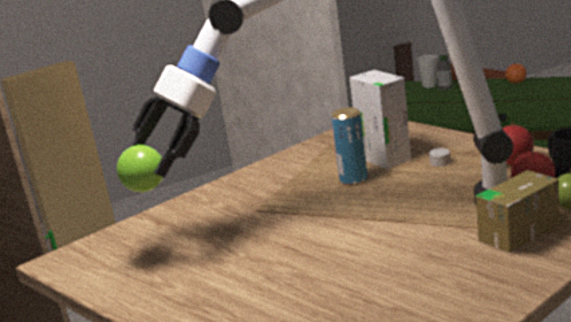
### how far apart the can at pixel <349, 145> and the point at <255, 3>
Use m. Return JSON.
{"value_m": 0.33}

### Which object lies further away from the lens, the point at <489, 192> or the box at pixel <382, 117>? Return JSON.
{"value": "box at pixel <382, 117>"}

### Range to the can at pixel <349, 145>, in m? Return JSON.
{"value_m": 1.50}

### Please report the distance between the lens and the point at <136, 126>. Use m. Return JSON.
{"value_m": 1.36}

